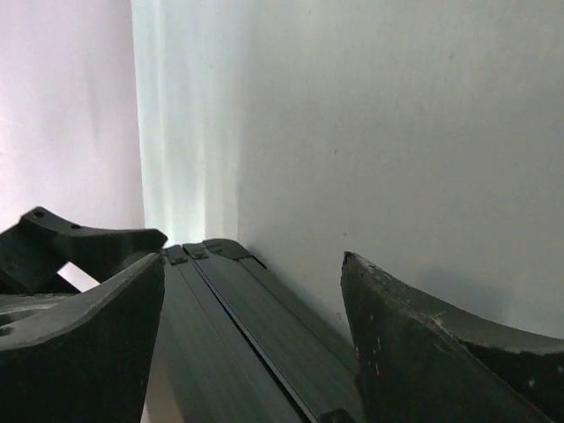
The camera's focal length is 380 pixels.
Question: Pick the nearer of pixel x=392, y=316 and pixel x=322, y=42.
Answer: Pixel x=392, y=316.

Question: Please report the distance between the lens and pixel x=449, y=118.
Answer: 13.1 cm.

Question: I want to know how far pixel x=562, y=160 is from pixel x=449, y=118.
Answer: 3.6 cm.

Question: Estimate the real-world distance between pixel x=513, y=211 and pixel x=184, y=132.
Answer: 32.7 cm.

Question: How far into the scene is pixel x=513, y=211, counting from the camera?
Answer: 11.8 cm.

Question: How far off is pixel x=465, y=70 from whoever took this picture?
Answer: 12.4 cm.

